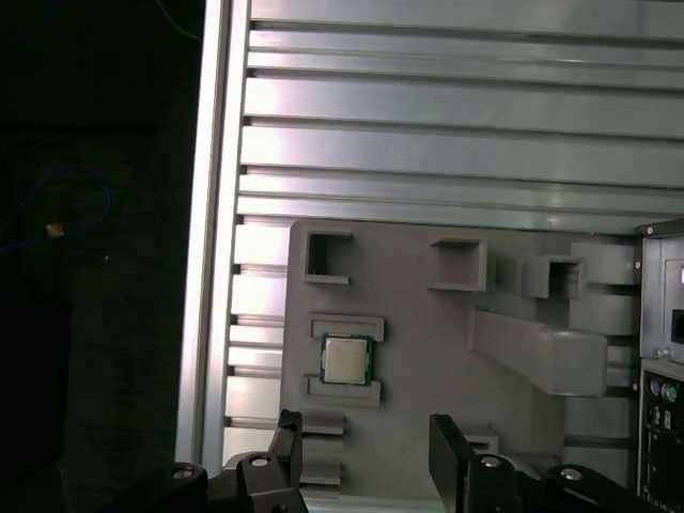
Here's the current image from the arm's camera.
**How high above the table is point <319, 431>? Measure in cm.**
Roughly 2.3 cm.

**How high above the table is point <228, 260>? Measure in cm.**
Roughly 0.0 cm.

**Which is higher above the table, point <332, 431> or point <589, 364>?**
Point <589, 364>.

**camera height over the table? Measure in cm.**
Roughly 33.0 cm.

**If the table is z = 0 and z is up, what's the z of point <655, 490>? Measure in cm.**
Roughly 2.2 cm.

